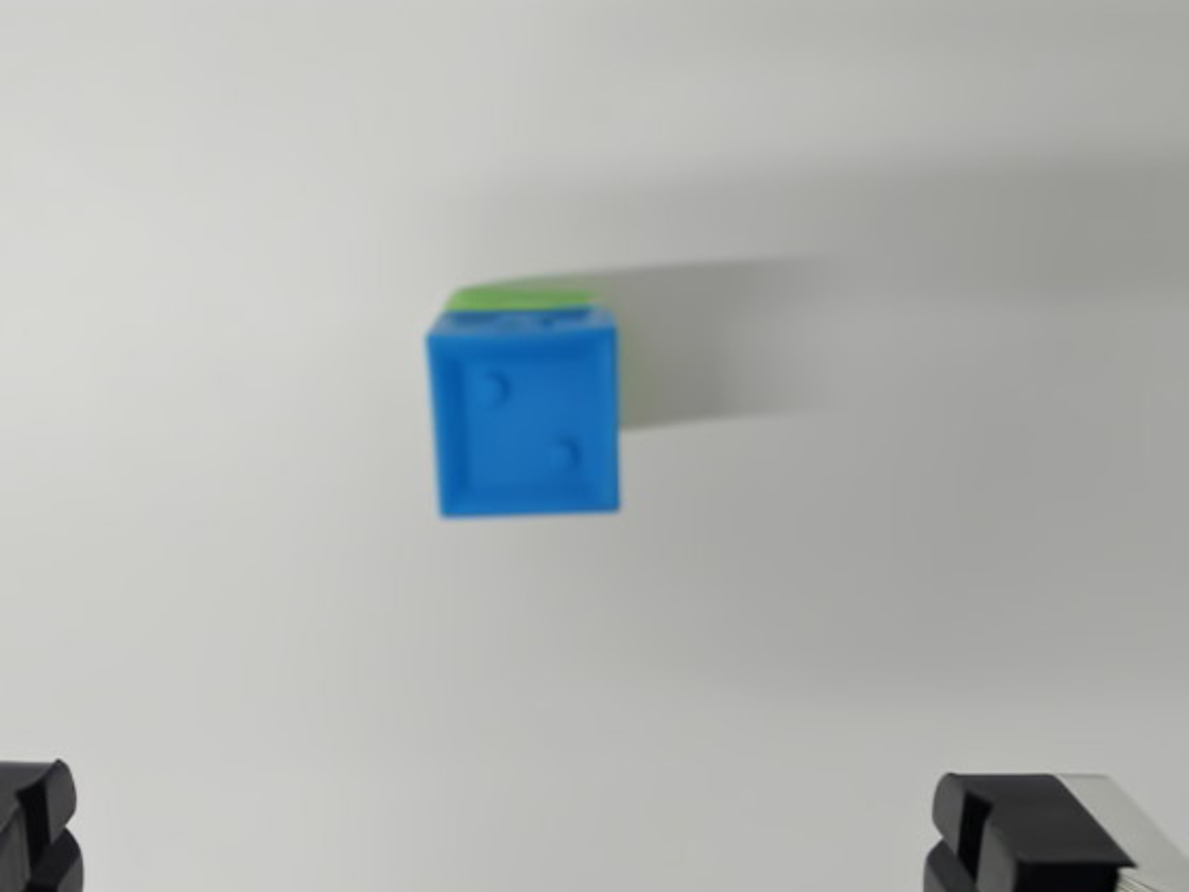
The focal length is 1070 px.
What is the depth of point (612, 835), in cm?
45.9
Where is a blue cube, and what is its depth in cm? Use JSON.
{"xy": [525, 381], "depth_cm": 30.4}
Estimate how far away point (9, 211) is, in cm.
38.9
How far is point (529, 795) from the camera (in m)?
0.454
